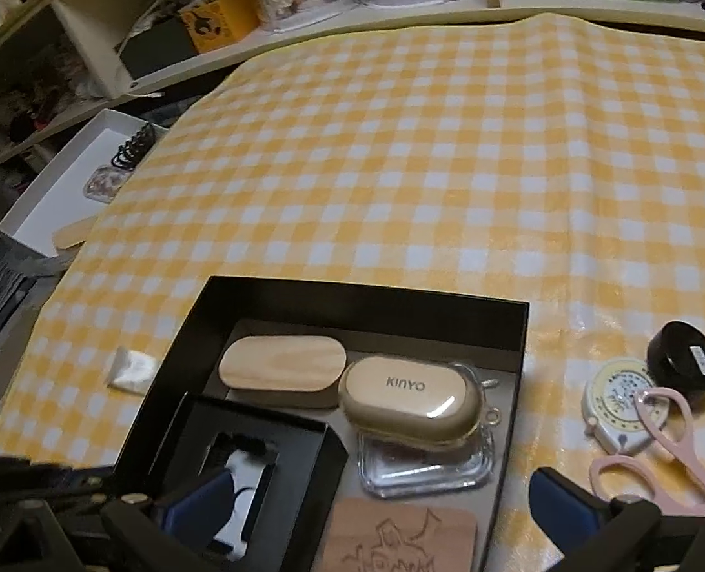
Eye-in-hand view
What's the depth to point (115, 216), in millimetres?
~500 millimetres
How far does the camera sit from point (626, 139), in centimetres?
~36.3 centimetres
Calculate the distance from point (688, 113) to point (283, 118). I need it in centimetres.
~42.4 centimetres
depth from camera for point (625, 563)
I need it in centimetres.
~5.9 centimetres
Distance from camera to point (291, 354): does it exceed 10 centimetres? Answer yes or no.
Yes
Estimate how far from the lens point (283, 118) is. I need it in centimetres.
~51.8 centimetres
